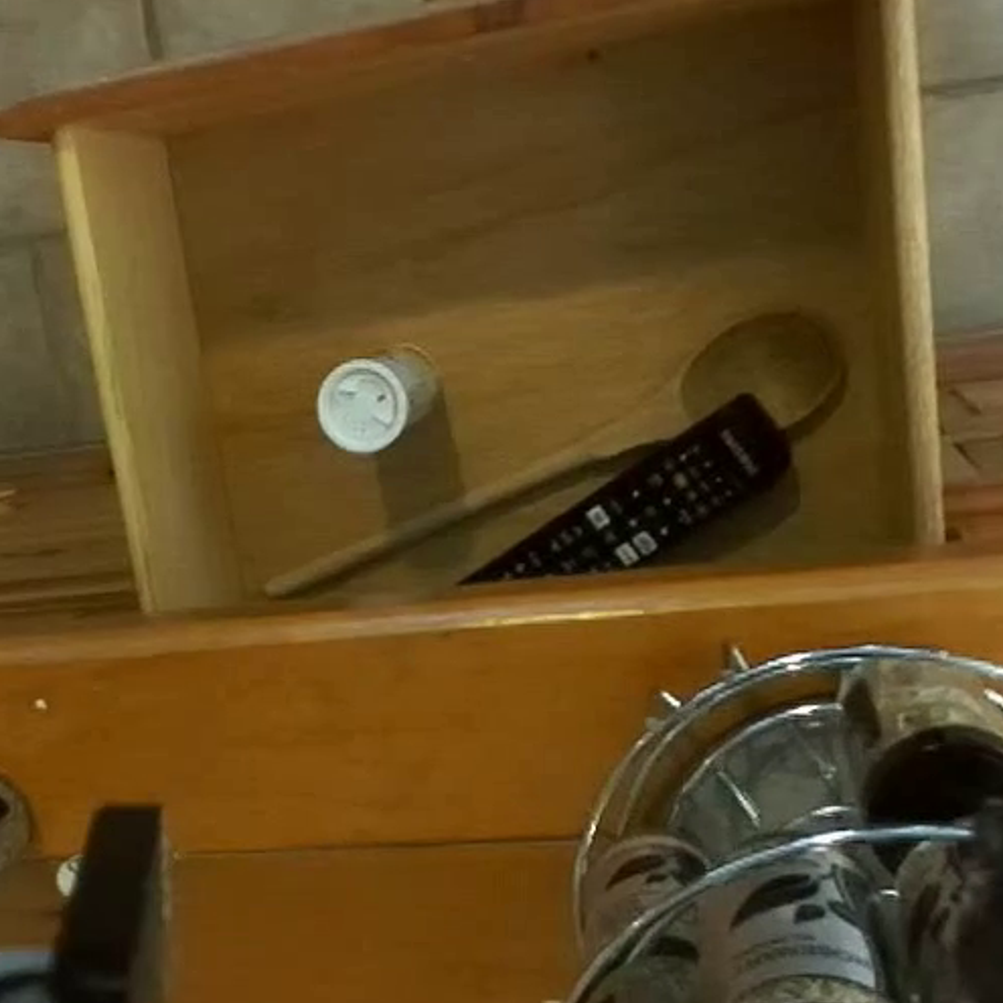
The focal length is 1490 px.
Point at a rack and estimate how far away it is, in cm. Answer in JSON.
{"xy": [872, 655], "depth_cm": 46.4}
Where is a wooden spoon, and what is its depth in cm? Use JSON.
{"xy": [766, 369], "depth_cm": 68.8}
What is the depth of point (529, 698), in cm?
51.3
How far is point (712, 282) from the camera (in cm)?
68.6
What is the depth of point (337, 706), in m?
0.532
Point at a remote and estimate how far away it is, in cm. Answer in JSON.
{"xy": [667, 489], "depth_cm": 69.1}
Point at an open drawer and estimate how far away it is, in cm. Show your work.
Location: (503, 43)
Opposite edges: (86, 310), (925, 238)
Size in pixels = sqrt((925 - 86)**2 + (310 - 238)**2) = 842 px
Physical size ~ 33.7 cm
Distance from the camera = focal length * physical size / size in pixels = 1490 * 33.7 / 842 = 59.6 cm
